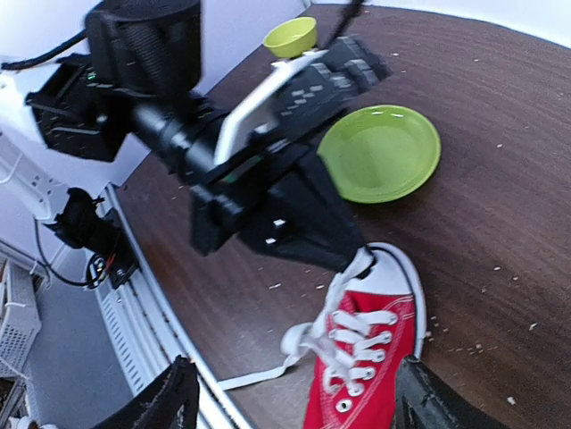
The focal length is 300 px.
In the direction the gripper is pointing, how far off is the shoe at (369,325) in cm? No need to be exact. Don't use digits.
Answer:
eleven centimetres
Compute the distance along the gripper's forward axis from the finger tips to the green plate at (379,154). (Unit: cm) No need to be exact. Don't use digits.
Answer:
twenty-nine centimetres
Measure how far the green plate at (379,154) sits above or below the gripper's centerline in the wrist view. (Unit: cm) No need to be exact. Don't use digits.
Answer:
one centimetre up
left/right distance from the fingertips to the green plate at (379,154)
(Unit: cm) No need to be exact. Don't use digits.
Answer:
eleven centimetres right
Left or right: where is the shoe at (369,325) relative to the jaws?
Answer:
right
